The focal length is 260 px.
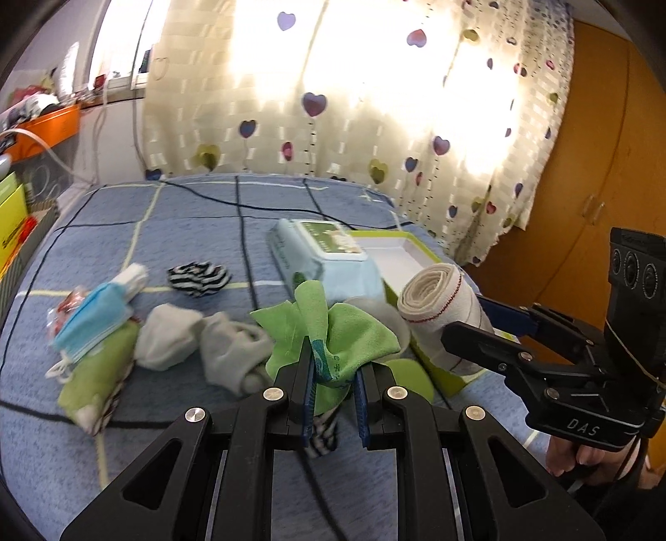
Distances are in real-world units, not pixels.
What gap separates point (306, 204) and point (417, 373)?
420mm

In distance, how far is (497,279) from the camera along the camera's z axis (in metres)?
0.96

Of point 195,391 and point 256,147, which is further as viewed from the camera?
point 256,147

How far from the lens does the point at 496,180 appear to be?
2.584 feet

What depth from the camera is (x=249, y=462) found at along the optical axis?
0.163ft

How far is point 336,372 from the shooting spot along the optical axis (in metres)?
0.10

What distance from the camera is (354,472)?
0.16m

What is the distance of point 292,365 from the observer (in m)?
0.10

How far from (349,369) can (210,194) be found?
0.47m

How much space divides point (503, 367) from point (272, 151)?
60.4 cm

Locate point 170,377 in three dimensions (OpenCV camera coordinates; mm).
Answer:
(-139, 85, 178)

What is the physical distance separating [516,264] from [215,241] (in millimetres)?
1089

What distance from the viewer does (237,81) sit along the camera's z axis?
38.7cm

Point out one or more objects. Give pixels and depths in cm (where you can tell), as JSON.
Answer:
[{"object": "crumpled green cloth", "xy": [333, 333], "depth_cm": 11.0}, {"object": "striped sock", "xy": [200, 276], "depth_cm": 24.0}, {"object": "green-rimmed white box", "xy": [399, 258], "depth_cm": 44.4}, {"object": "blue bedspread", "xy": [187, 224], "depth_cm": 34.8}, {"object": "green pouch", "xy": [96, 382]}, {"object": "blue mask", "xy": [91, 316]}]

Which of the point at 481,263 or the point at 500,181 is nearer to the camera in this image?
the point at 500,181

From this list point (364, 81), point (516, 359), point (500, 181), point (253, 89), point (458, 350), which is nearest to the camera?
point (516, 359)

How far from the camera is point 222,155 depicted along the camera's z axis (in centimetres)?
50.1

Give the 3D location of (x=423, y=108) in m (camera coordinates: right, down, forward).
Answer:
(0.249, -0.457, 0.542)
